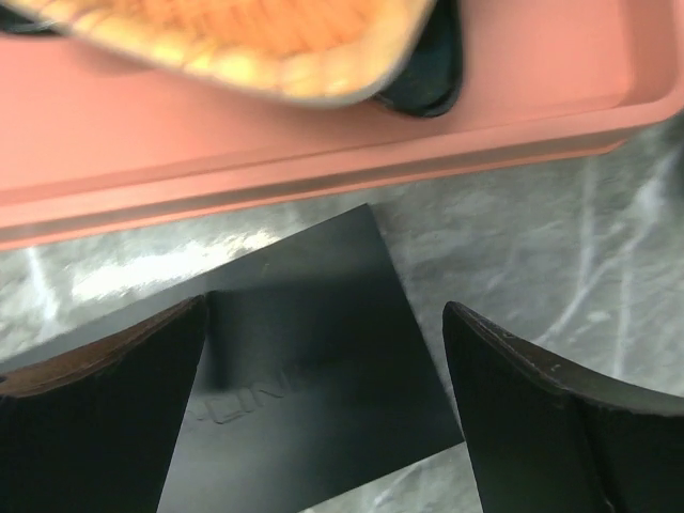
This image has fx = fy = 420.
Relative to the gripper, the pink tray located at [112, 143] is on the left.
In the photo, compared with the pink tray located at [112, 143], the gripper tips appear lower.
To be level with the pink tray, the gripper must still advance 5.3 cm.
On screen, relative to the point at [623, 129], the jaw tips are lower.
